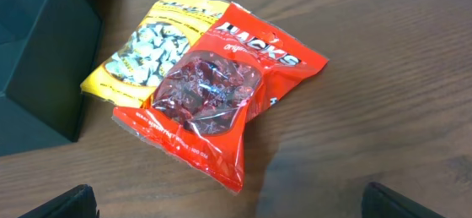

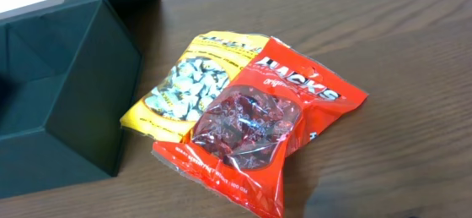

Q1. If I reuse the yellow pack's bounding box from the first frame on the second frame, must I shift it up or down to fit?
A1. down

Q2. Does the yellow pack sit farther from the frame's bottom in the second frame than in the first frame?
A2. no

